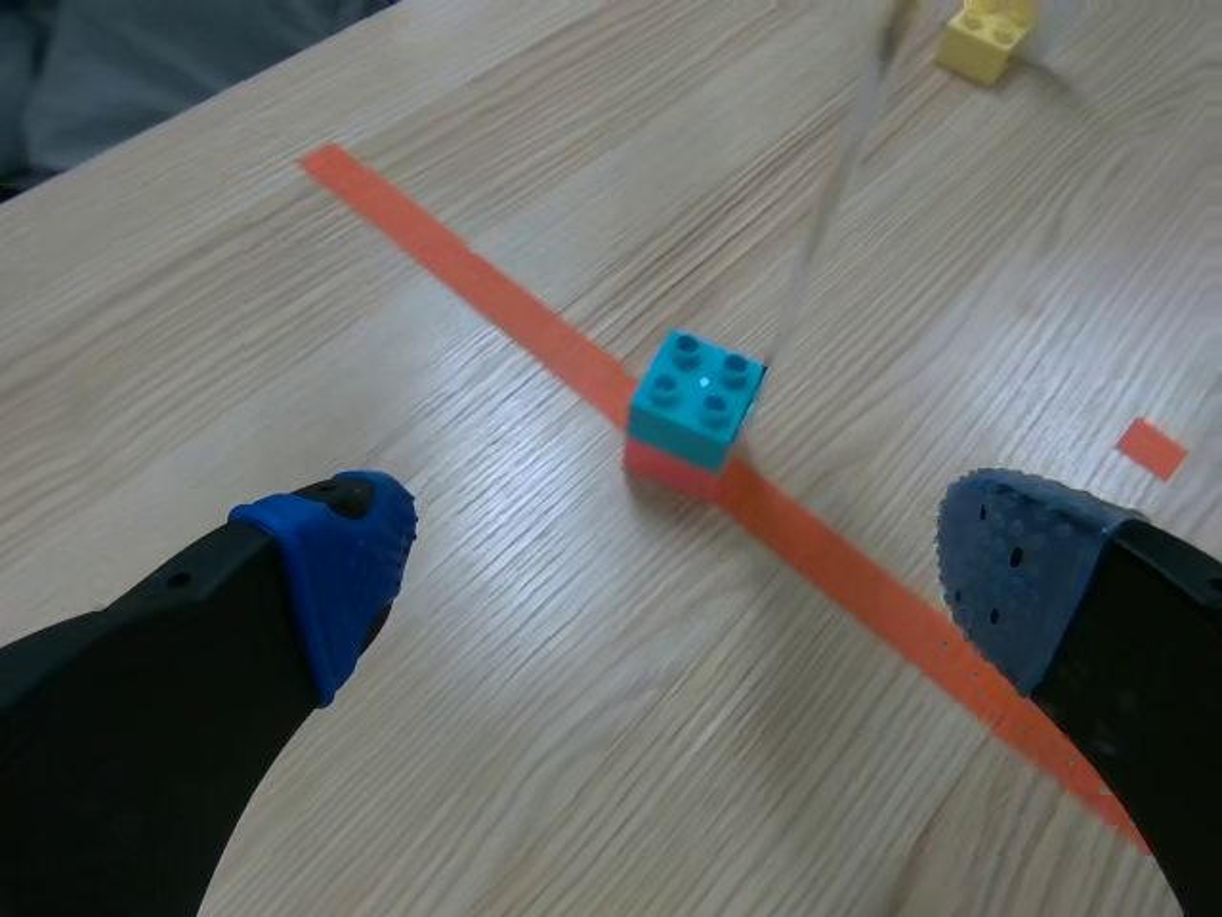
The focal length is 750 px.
Q1. Tell me how wide the blue brick is.
A1. 3.2 cm

Q2. Ranking the small orange square at pixel column 1142, row 440 and the blue brick by distance from the camera, which comes out farther?
A2. The small orange square

